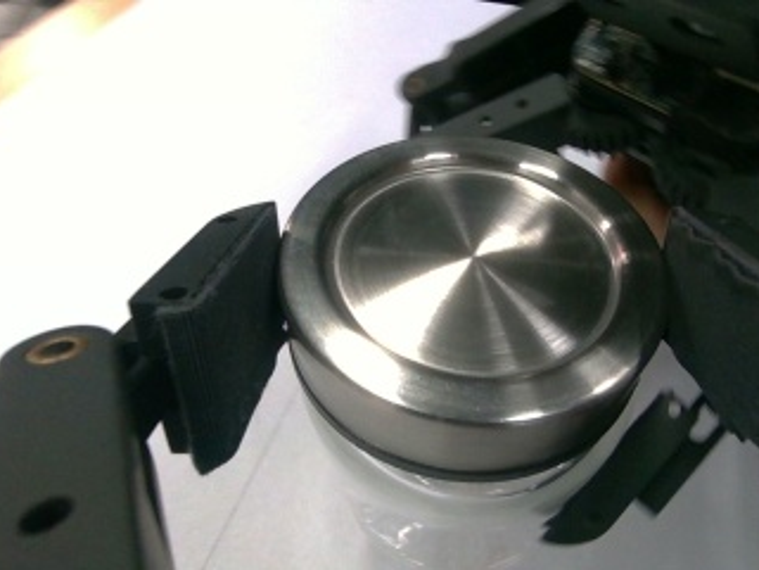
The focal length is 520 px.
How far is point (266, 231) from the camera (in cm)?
9.7
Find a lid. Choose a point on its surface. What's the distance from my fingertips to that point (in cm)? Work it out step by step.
Where the fingertips would meet: pixel (461, 262), depth ≈ 10.8 cm
Lid: pixel (470, 262), depth ≈ 9.6 cm
Forward = object depth - fingertip depth = 9.6 - 10.8 = -1.2 cm
Right of the fingertips ≈ 0.1 cm
Down from the fingertips ≈ 0.0 cm
Total distance = √(forward² + right² + down²) = √((-1.2)² + 0.1² + 0.0²) = 1.2 cm
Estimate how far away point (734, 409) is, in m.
0.083
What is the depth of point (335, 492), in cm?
21.0
